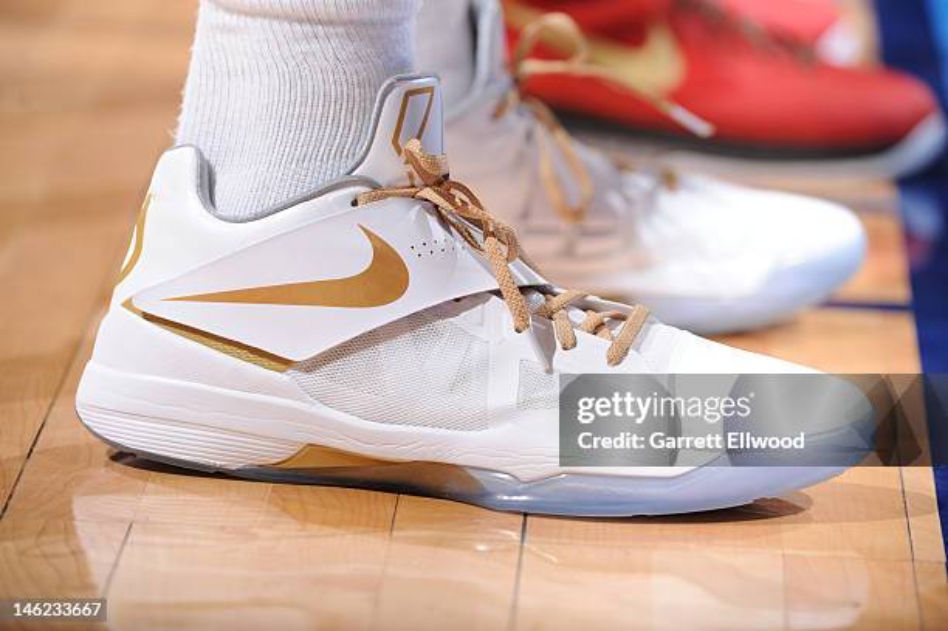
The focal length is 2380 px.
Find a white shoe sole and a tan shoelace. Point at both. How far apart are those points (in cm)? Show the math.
White shoe sole: pixel (281, 437), depth ~ 102.4 cm
Tan shoelace: pixel (504, 256), depth ~ 101.5 cm
Gap in the image plane ~ 12.3 cm
Depth gap = 102.4 - 101.5 = 0.9 cm
Total distance = sqrt(gap in the image plane**2 + depth gap**2) = sqrt(12.3**2 + 0.9**2) = 12.3 cm
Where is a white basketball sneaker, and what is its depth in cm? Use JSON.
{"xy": [380, 343], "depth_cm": 101.0}
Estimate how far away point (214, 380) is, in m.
1.02
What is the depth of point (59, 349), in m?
1.19
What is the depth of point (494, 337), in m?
1.01
